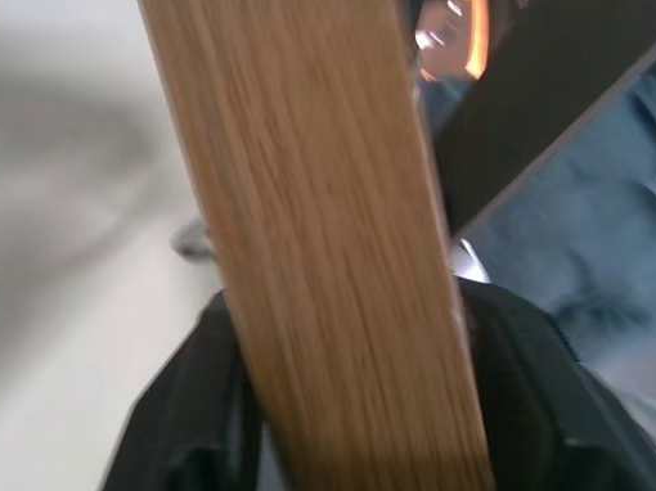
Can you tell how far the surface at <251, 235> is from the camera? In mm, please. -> Close to 67 millimeters.
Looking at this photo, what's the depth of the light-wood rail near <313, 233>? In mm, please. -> About 66 millimeters.
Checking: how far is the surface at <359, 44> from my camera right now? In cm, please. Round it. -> It's roughly 6 centimeters from the lens.
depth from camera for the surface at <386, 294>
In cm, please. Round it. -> I'd say 7 centimeters.
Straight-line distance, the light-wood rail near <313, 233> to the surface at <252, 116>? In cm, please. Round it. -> approx 2 centimeters
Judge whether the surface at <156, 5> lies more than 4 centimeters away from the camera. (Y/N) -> Y.
